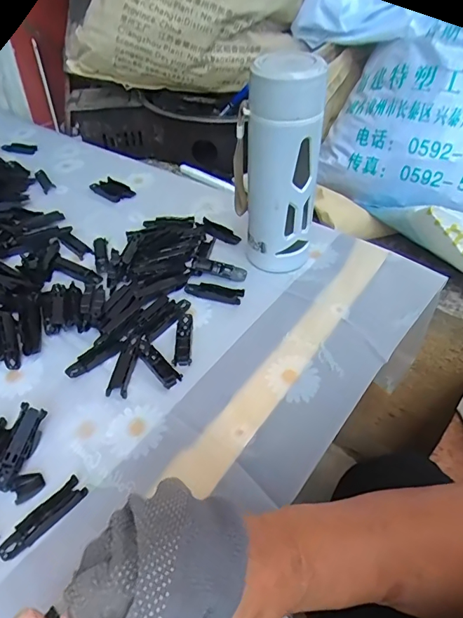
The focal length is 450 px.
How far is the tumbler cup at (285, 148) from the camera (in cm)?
45.4
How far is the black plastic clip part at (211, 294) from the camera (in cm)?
48.3
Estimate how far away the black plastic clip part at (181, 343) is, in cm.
43.9
